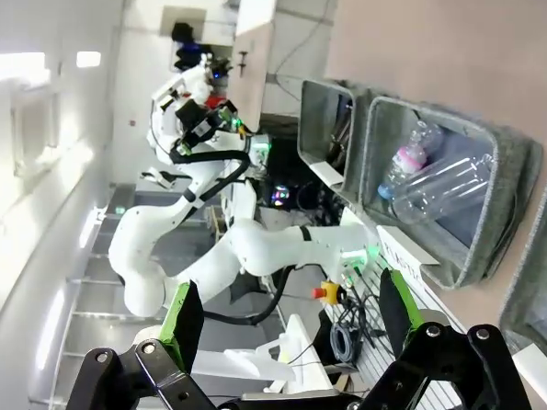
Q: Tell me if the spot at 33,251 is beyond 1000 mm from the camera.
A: yes
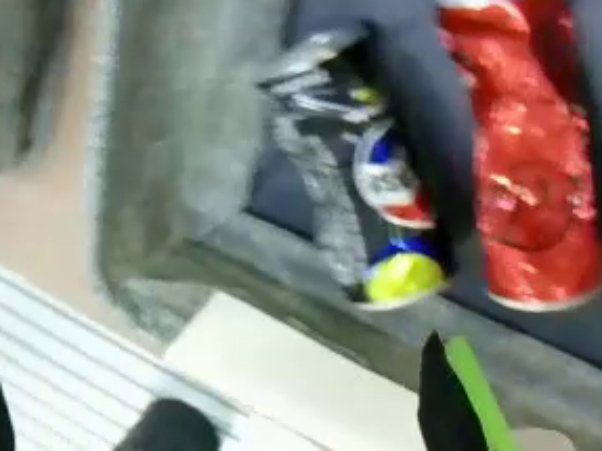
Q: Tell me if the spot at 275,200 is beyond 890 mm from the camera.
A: no
